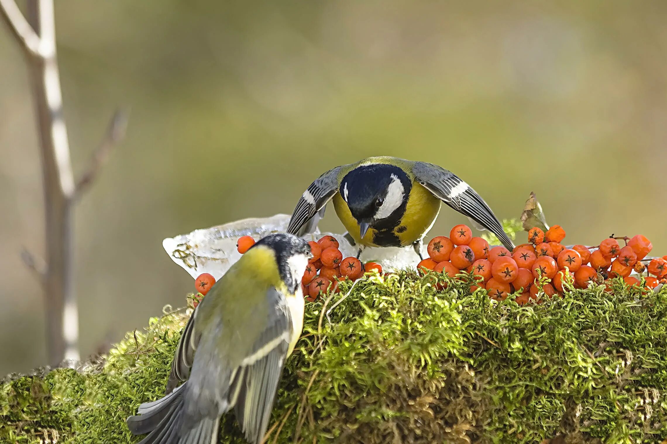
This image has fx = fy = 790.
1. What is the longest measurement of the cluster of orange berries at pixel column 539, row 263?
The object referred to as the cluster of orange berries at pixel column 539, row 263 is roughly 0.088 m long.
2. The cluster of orange berries at pixel column 539, row 263 is how far from the camera?
The cluster of orange berries at pixel column 539, row 263 has a depth from the camera of 0.281 m.
3. Estimate the camera's range to the great tit with spread wings at pixel column 391, row 202.
From the viewpoint of this photo, the great tit with spread wings at pixel column 391, row 202 is 0.353 m away.
